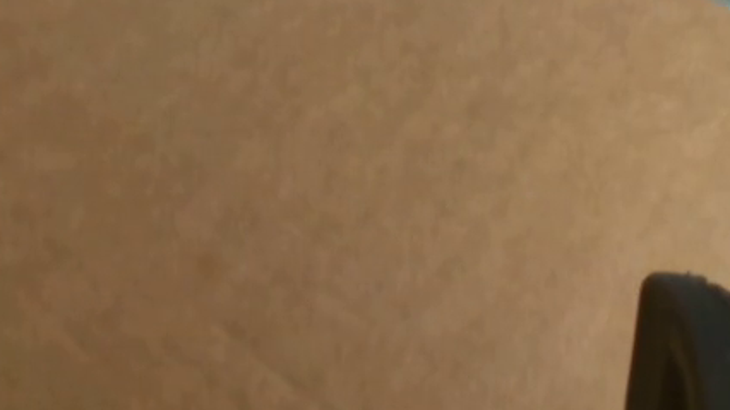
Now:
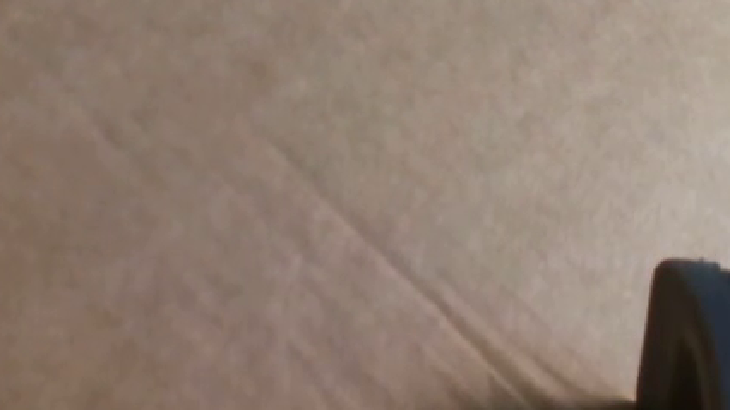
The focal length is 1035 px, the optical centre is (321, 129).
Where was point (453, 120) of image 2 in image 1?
[378, 277]
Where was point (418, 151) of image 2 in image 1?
[347, 310]
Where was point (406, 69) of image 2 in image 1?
[337, 239]
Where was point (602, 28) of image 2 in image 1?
[520, 170]
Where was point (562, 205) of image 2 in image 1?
[480, 337]
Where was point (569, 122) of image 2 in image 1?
[488, 261]
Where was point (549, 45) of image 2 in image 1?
[469, 194]
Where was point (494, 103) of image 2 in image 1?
[417, 256]
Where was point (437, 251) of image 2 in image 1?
[363, 395]
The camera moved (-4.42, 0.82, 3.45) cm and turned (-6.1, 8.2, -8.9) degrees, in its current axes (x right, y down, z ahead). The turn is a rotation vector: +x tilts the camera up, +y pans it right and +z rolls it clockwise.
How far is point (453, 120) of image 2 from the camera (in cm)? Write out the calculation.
In image 1: (378, 277)
Lens distortion: small
Corrected for the turn = (378, 277) rotated by (6.1, -8.2, 8.9) degrees = (215, 162)
Parallax in x = 215 - 453 = -238 px
Pixels from centre = 215 - 321 = -106 px
Depth = (focal length × move right - pixels from centre × move ahead) / parallax = (1035 × (-4.42) - (-106) × 3.45) / (-238) = (-4574.7 - (-365.7)) / (-238) = -4209 / (-238) = 17.7 cm
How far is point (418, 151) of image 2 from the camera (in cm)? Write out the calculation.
In image 1: (347, 310)
Lens distortion: small
Corrected for the turn = (347, 310) rotated by (6.1, -8.2, 8.9) degrees = (180, 190)
Parallax in x = 180 - 418 = -238 px
Pixels from centre = 180 - 321 = -141 px
Depth = (focal length × move right - pixels from centre × move ahead) / parallax = (1035 × (-4.42) - (-141) × 3.45) / (-238) = (-4574.7 - (-486.45)) / (-238) = -4088.25 / (-238) = 17.2 cm
